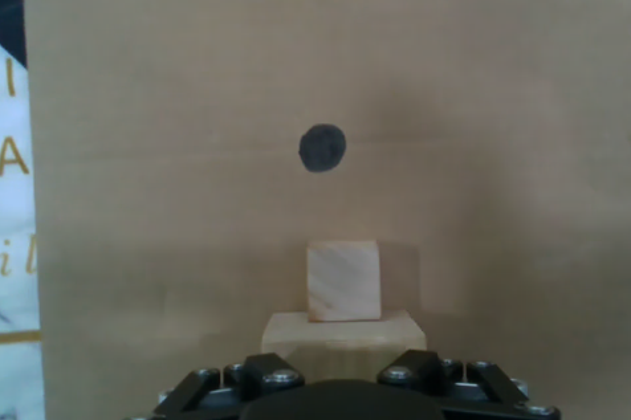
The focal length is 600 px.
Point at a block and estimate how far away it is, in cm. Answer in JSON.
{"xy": [342, 277], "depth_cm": 20.2}
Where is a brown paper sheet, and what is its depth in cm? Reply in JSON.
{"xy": [469, 60], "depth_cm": 27.9}
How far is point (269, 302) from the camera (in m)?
0.27
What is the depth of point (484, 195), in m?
0.28
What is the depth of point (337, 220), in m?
0.28
